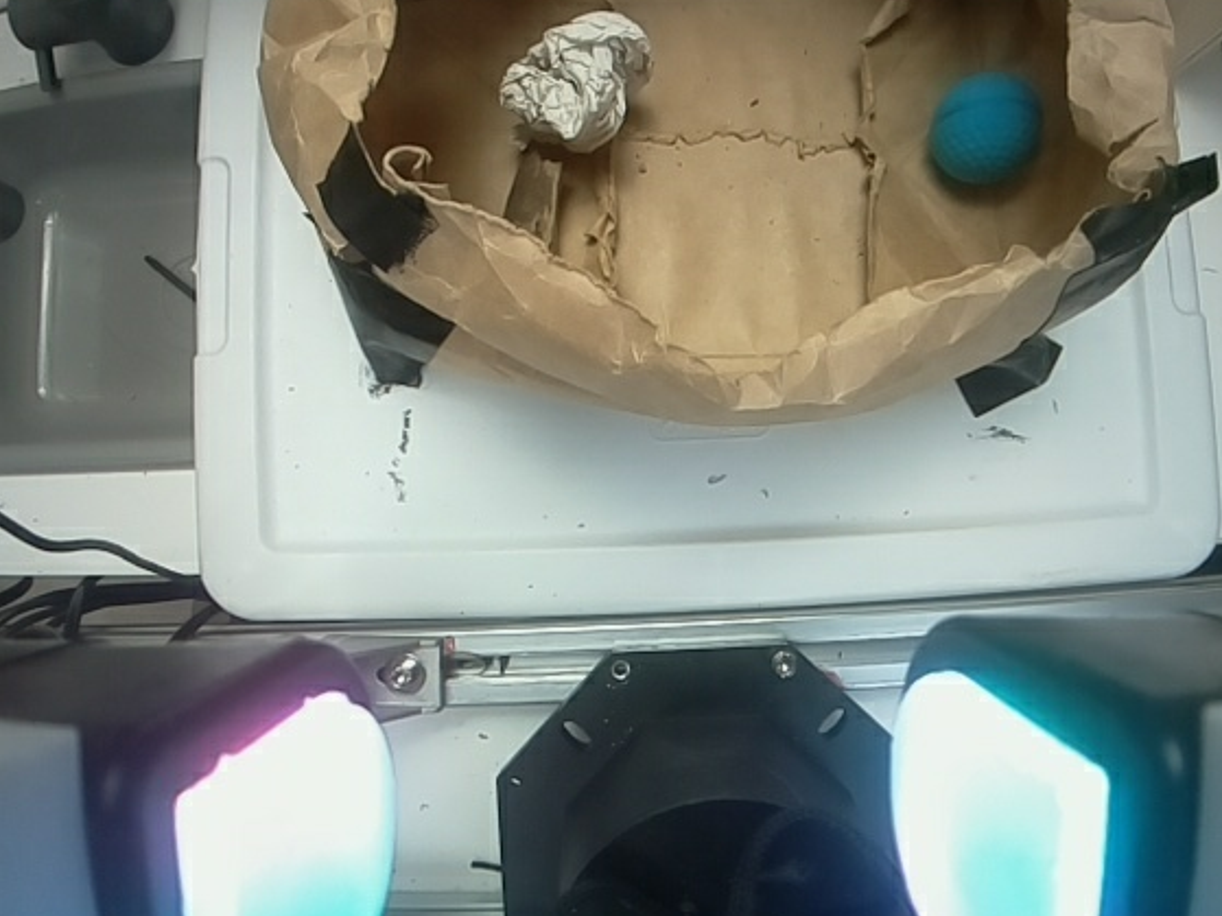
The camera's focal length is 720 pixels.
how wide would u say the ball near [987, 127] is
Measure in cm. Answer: 4.1 cm
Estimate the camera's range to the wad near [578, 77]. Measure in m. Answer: 0.247 m
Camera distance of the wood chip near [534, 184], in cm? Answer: 27.5 cm
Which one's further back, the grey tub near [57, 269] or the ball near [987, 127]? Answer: The grey tub
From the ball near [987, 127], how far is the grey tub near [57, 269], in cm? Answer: 41.2 cm
